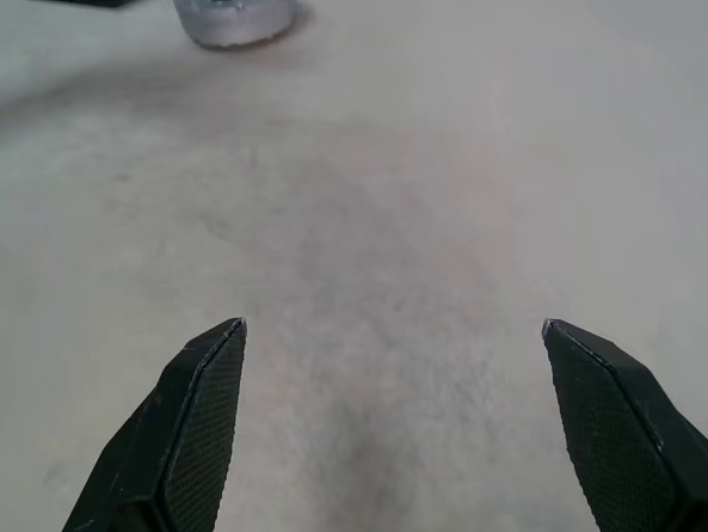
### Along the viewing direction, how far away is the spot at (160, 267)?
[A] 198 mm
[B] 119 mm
[A]

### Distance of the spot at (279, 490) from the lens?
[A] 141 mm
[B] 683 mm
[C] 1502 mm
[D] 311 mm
[A]

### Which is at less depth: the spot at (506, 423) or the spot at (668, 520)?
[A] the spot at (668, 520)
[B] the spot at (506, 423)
[A]

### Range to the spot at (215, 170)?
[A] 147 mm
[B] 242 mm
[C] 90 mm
[B]

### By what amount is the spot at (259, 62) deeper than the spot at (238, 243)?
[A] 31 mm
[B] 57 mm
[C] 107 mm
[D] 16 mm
[C]

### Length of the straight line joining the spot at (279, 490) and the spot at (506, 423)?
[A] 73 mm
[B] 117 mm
[A]

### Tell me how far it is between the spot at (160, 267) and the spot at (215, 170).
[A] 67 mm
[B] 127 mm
[A]

